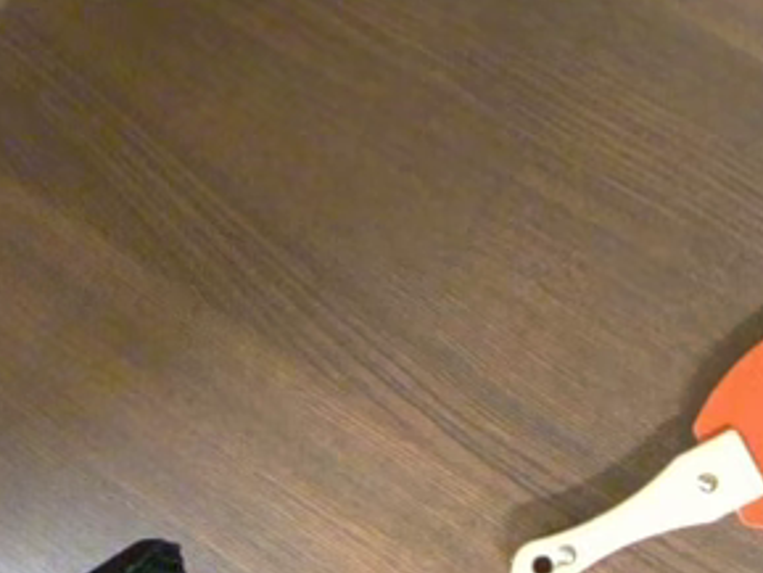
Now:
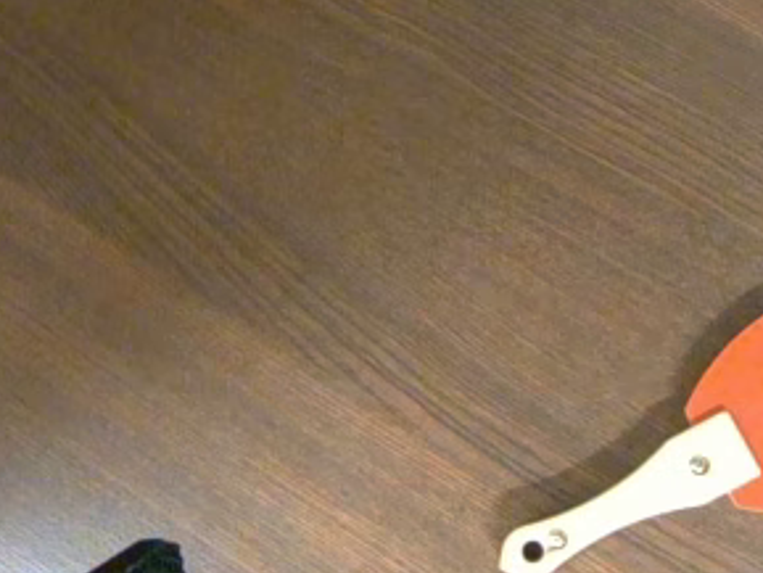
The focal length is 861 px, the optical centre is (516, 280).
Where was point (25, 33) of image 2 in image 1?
[51, 53]
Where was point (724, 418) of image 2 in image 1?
[732, 436]
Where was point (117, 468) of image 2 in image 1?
[134, 480]
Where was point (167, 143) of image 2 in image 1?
[188, 162]
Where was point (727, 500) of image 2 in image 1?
[735, 517]
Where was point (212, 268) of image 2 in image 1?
[230, 284]
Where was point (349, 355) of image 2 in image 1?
[364, 371]
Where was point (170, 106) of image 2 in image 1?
[191, 126]
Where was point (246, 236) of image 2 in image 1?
[264, 253]
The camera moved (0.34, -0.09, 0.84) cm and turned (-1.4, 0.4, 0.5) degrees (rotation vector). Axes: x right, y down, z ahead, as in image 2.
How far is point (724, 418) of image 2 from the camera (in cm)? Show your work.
Match in image 1: (732, 436)
Lens distortion: small
Without the rotation = (732, 436) rotated by (1.4, -0.4, -0.5) degrees = (726, 412)
Parallax in y = 412 - 418 = -6 px, too small to triangulate
Depth ≈ 41.3 cm
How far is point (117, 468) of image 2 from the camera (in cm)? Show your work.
Match in image 1: (134, 480)
Lens distortion: small
Without the rotation = (134, 480) rotated by (1.4, -0.4, -0.5) degrees = (131, 462)
Parallax in x = 131 - 117 = 14 px
Pixels from centre = 131 - 516 = -385 px
Depth = (focal length × move right - pixels from centre × move ahead) / parallax = (861 × 0.34 - (-385) × 0.84) / 14 = (292.74 - (-323.4)) / 14 = 616.14 / 14 = 44.0 cm
